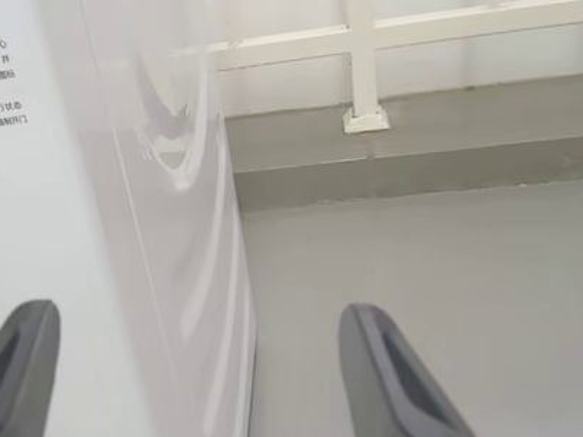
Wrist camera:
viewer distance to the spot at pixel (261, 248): 108.2 cm
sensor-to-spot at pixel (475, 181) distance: 117.1 cm
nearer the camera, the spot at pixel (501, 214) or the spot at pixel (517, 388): The spot at pixel (517, 388)
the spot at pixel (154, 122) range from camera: 44.0 cm
